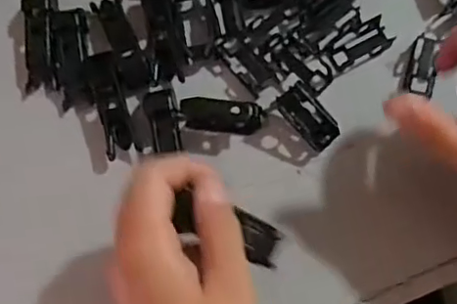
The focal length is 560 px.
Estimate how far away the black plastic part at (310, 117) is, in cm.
33.6
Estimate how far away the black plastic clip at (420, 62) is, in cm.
34.1
